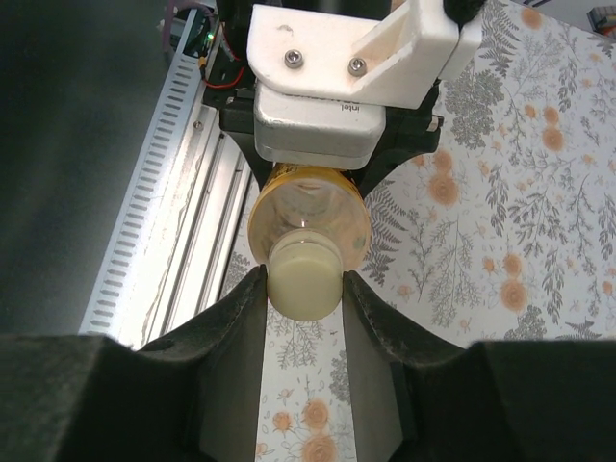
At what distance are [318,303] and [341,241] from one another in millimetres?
39

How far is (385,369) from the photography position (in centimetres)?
6.7

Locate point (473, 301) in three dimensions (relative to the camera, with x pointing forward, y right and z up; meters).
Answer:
(0.498, 0.216, -0.095)

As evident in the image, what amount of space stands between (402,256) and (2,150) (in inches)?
18.85

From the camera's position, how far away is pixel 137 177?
43.6 cm

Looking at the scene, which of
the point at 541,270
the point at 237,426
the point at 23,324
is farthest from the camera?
the point at 541,270

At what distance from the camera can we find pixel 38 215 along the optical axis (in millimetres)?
405

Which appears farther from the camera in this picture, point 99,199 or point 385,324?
point 99,199

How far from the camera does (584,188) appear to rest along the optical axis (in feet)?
1.899

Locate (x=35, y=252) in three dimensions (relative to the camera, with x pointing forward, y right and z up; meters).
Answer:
(0.398, -0.291, -0.025)

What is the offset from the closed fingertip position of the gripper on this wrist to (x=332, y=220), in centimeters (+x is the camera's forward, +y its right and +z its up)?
(2.2, 1.2, 2.3)

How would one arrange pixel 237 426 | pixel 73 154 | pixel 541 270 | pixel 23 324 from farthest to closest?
pixel 541 270 > pixel 73 154 > pixel 23 324 > pixel 237 426

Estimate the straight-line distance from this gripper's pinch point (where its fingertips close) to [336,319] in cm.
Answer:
31.9

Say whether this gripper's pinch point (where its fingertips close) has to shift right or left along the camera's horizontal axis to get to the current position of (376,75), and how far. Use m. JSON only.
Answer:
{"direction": "right", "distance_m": 0.021}

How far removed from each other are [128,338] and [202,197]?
174 mm

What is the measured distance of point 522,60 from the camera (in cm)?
60.4

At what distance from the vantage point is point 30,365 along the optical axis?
0.110 ft

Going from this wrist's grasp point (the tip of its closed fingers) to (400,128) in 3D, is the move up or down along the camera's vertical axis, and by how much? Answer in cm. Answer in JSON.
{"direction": "up", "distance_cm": 5.3}

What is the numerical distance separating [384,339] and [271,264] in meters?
0.074

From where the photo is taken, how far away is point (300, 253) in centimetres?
14.3

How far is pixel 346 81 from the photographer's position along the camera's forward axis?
0.378 feet

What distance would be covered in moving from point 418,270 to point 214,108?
33.2 centimetres

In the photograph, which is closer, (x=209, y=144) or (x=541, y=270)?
(x=209, y=144)

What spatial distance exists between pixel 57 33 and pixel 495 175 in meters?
0.600

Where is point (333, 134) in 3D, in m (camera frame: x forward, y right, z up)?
(0.118, 0.007, 0.030)

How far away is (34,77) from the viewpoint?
433 millimetres

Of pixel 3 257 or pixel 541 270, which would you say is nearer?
pixel 3 257
